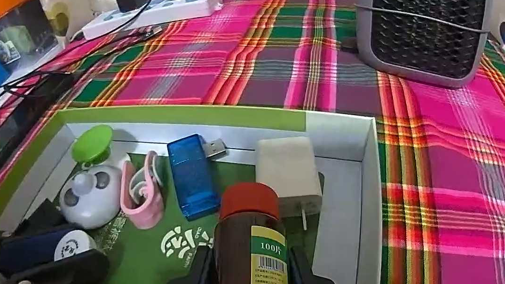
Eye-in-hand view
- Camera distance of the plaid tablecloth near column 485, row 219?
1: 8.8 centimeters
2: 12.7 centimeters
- 2: 12.7 centimeters
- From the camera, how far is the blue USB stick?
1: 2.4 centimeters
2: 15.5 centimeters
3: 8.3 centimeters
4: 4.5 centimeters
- 2: 15.5 centimeters
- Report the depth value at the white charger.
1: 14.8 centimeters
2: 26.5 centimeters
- 1: 14.8 centimeters
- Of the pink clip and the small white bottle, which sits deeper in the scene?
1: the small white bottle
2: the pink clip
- 2: the pink clip
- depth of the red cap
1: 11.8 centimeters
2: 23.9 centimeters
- 1: 11.8 centimeters
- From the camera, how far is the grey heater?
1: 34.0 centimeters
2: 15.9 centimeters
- 2: 15.9 centimeters
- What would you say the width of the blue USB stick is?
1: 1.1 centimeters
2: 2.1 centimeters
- 2: 2.1 centimeters
